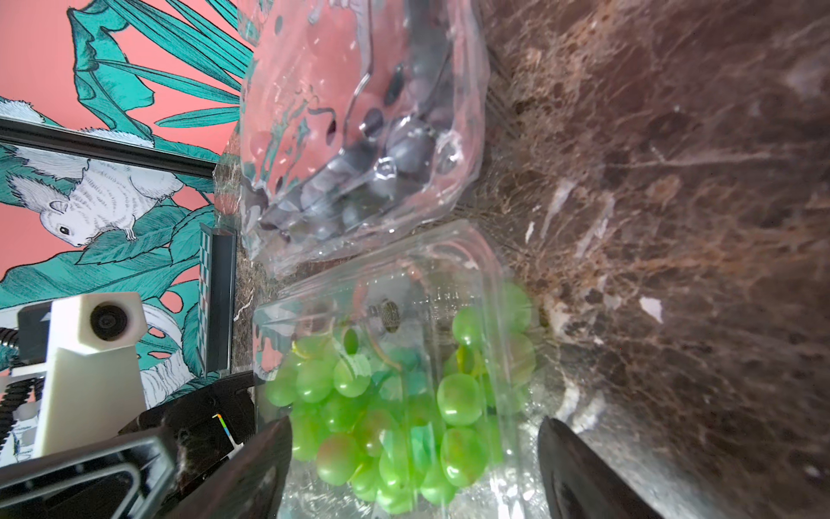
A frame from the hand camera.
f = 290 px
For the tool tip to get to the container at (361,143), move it 1.5 cm to the left, 8.0 cm up and 2.9 cm forward.
